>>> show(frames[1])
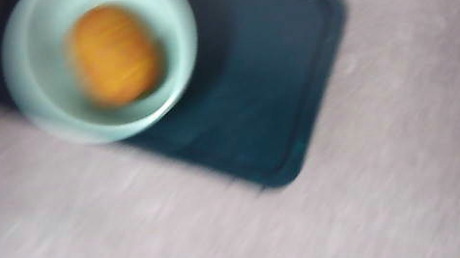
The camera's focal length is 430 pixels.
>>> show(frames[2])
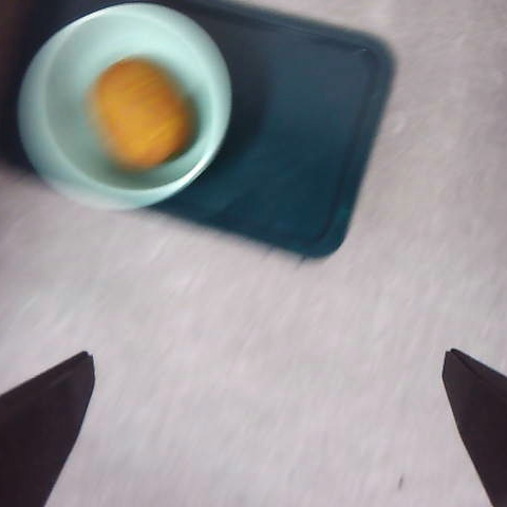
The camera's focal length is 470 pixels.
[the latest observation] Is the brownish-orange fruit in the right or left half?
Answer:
left
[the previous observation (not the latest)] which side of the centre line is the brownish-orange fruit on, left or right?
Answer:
left
